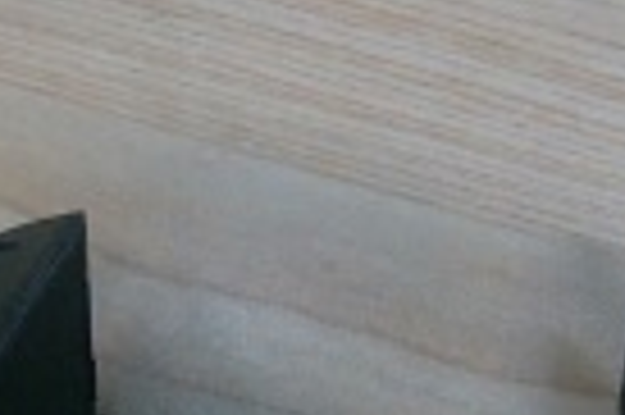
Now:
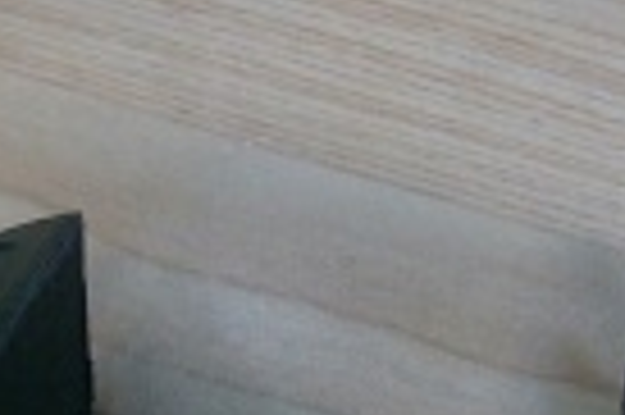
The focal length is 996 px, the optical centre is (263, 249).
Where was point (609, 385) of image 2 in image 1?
[594, 388]
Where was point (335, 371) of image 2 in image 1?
[317, 377]
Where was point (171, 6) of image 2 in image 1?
[152, 12]
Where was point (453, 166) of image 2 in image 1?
[436, 170]
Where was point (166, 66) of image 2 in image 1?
[148, 71]
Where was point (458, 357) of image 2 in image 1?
[440, 362]
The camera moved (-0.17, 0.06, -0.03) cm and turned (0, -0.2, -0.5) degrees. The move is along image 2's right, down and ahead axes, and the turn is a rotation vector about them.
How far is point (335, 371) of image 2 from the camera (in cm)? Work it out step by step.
In image 1: (317, 377)
Lens distortion: small
Corrected for the turn = (317, 377) rotated by (0, 0.2, 0.5) degrees = (319, 378)
Parallax in x = 319 - 335 = -16 px
Pixels from centre = 319 - 263 = 56 px
Depth = (focal length * move right - pixels from centre * move ahead) / parallax = (996 * (-0.17) - 56 * (-0.03)) / (-16) = (-169.32 - (-1.68)) / (-16) = -167.64 / (-16) = 10.5 cm
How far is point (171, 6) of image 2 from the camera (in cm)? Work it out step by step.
In image 1: (152, 12)
Lens distortion: small
Corrected for the turn = (152, 12) rotated by (0, 0.2, 0.5) degrees = (158, 11)
Parallax in x = 158 - 171 = -13 px
Pixels from centre = 158 - 263 = -105 px
Depth = (focal length * move right - pixels from centre * move ahead) / parallax = (996 * (-0.17) - (-105) * (-0.03)) / (-13) = (-169.32 - 3.15) / (-13) = -172.47 / (-13) = 13.3 cm
